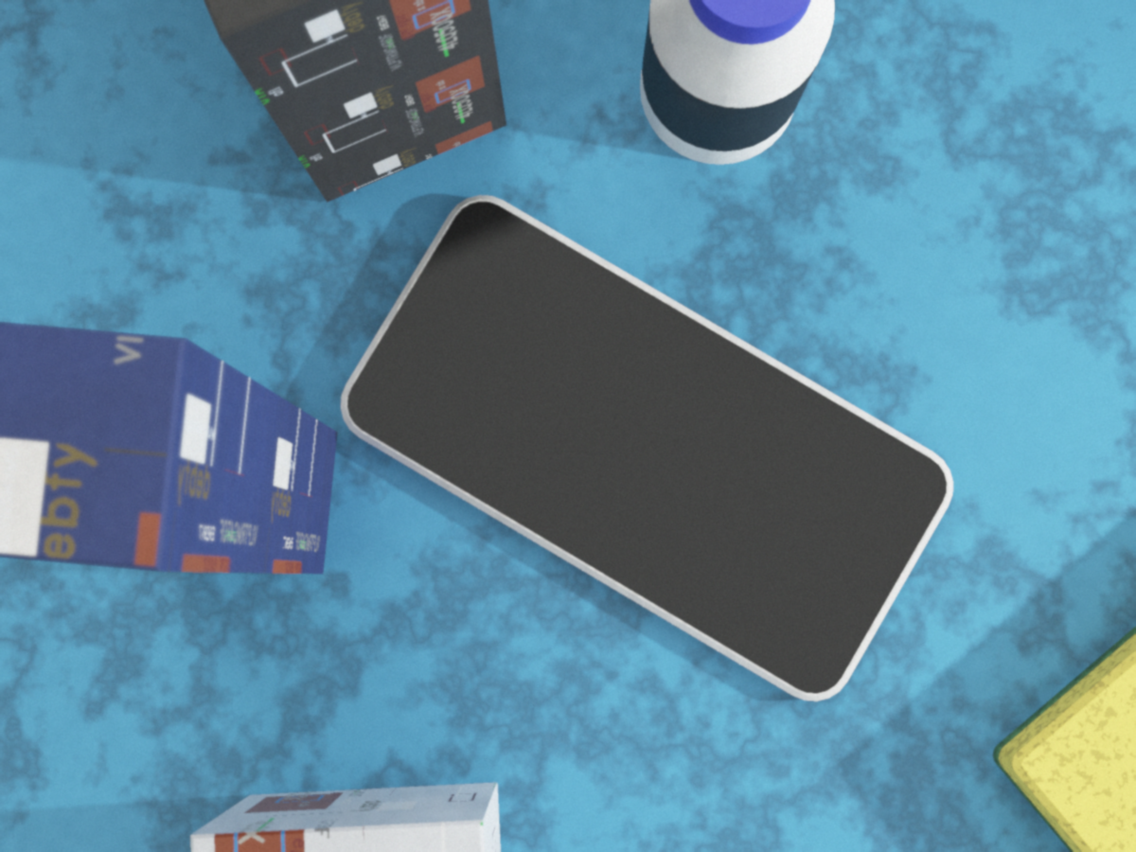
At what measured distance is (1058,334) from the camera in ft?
1.611

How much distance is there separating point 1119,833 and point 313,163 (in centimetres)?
27.1

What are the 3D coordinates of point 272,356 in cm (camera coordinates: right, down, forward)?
(-8.3, -1.9, 49.1)

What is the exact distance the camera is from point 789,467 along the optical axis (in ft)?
1.574

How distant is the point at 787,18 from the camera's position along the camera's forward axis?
15.58 inches

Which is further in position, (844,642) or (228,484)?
(844,642)

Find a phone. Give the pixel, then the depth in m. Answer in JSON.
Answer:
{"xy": [647, 447], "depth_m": 0.480}

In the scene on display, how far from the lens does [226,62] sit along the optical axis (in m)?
0.498

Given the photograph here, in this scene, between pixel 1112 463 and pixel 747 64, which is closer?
pixel 747 64

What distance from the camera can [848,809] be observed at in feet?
1.575

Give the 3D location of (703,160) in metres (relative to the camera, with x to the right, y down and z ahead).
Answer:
(0.038, -0.074, 0.493)

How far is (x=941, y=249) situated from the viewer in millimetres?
493

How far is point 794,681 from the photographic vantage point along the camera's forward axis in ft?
1.558

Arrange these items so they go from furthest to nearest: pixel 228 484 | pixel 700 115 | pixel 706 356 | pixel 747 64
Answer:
1. pixel 706 356
2. pixel 700 115
3. pixel 747 64
4. pixel 228 484

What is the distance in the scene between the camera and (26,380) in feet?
0.970

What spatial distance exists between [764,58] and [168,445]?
18.8cm

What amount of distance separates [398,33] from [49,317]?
0.162 meters

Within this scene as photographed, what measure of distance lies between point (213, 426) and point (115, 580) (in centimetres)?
17.7
